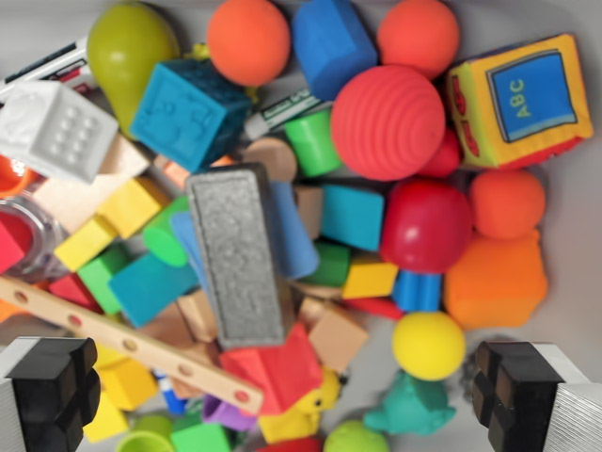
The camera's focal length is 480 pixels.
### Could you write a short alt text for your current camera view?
A robot gripper above a cluttered heap of bright toy blocks, balls and markers.

### Along the viewing direction, how far away is the point at column 39, row 66?
0.377 m

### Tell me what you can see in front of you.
I see a jumbled pile of colourful toy blocks, balls, markers and other small items on a pale surface, with my two gripper fingers at the lower corners.

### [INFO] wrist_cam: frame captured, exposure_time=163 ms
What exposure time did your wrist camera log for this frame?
The log gives an exposure time of 163 ms.

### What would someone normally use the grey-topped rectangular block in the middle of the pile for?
It looks like a whiteboard eraser, which is normally used to wipe marker off a board.

### What's the depth of the blue cylinder at pixel column 293, row 231 in this frame?
0.339 m

